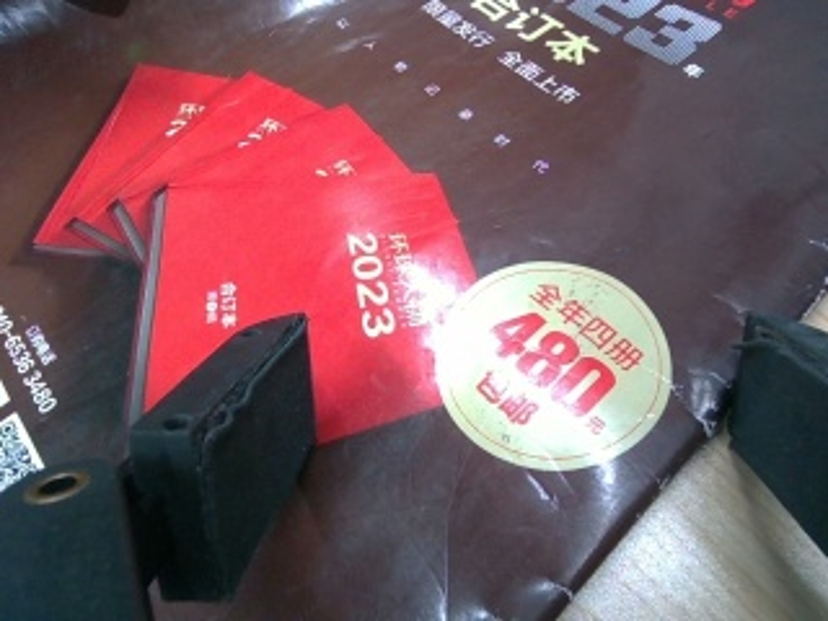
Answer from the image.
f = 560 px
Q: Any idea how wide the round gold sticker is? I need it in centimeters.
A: 4 cm.
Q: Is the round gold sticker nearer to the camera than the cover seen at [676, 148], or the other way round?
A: The round gold sticker.
